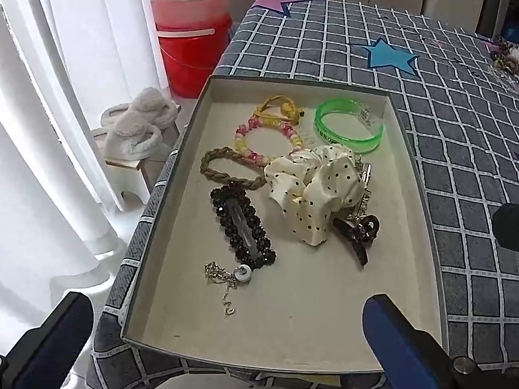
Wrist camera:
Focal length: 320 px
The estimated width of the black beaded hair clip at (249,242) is 29 mm.
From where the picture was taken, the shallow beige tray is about 214 mm away.
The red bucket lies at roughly 1135 mm from the camera.
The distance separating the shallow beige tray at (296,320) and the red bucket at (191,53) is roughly 1142 mm.
